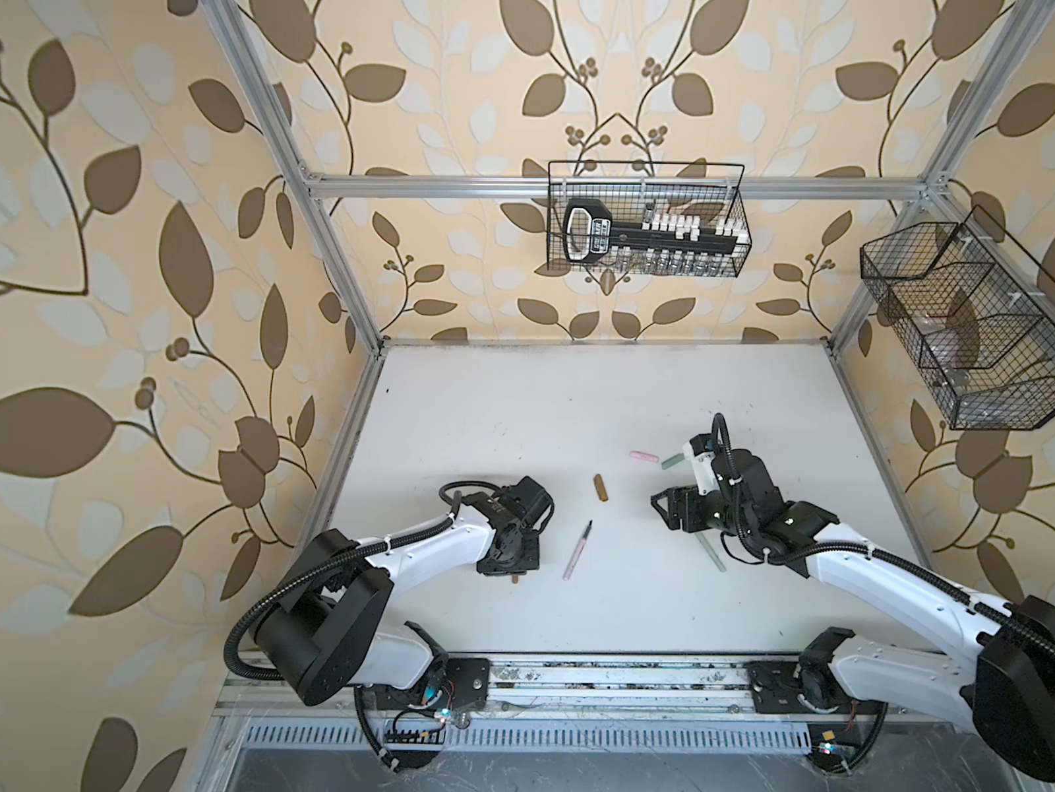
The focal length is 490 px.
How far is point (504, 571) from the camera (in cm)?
77.7
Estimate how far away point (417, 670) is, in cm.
62.5
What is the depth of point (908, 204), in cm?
95.0
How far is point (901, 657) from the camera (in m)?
0.567
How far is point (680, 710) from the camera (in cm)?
73.9
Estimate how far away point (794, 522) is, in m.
0.603
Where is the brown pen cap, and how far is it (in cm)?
(602, 492), 96.1 cm
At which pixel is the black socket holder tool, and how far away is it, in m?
(656, 243), 0.855 m
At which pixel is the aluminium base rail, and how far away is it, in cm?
(537, 704), 73.8 cm
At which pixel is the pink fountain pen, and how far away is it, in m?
(577, 554), 0.883 m
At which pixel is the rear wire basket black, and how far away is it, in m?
(607, 217), 0.828 m
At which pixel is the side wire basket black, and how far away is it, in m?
(941, 288), 0.870 m
